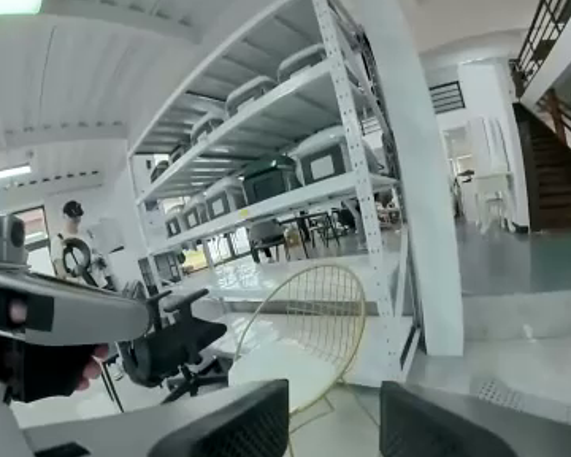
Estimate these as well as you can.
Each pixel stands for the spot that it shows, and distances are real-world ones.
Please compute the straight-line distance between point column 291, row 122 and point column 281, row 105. 0.24 meters
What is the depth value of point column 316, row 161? 1.05 meters
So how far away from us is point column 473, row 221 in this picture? 3.51 meters
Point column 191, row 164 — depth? 1.52 meters
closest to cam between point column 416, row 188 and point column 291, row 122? point column 416, row 188
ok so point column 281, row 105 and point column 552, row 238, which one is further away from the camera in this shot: point column 552, row 238
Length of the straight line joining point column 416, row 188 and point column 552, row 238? 2.01 meters
